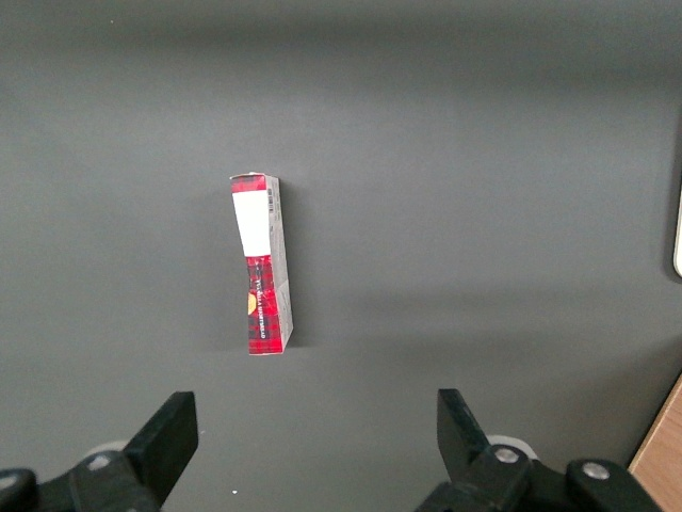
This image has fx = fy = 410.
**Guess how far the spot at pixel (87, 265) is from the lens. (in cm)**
54.9 centimetres.

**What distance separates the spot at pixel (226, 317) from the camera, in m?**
0.562 metres.

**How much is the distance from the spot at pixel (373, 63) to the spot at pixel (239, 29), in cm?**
16.8 centimetres.

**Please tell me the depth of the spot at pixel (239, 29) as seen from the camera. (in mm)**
498 millimetres.

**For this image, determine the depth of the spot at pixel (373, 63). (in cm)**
50.4 centimetres.

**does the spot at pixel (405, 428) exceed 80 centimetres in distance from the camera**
No.

